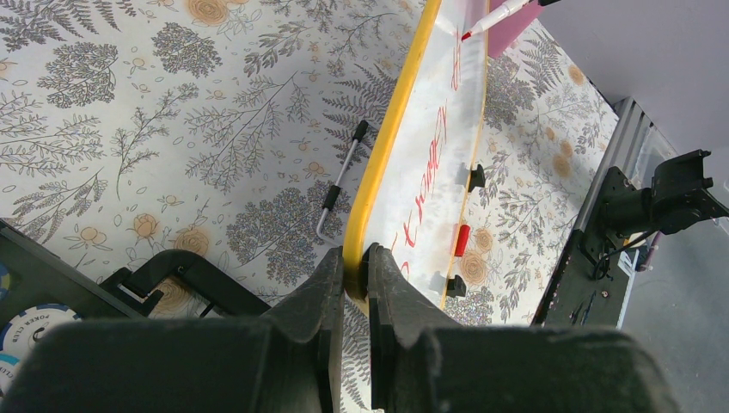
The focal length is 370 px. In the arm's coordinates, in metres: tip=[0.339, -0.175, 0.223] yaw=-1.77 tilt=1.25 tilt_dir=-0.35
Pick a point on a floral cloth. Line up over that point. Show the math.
Floral cloth: at (186, 105)
Going straight down, the gripper lands at: (265, 303)
Offset right in the picture: about -0.092 m
Offset up in the picture: about 0.178 m
Picture right, in the arm's axes = (cos(yaw), sin(yaw)) = (cos(-1.77), sin(-1.77)) = (-0.198, -0.980)
Picture up, in the arm's axes = (-sin(yaw), cos(yaw)) = (0.980, -0.198)
Move = offset right * picture right + offset up * picture up = -0.092 * (-0.198, -0.980) + 0.178 * (0.980, -0.198) = (0.193, 0.055) m
New position = tip + move = (0.339, -0.175) + (0.193, 0.055) = (0.532, -0.120) m
Length of the move = sqrt(0.193^2 + 0.055^2) = 0.201 m
Already lined up (within 0.02 m)? 0.201 >= 0.02, so no
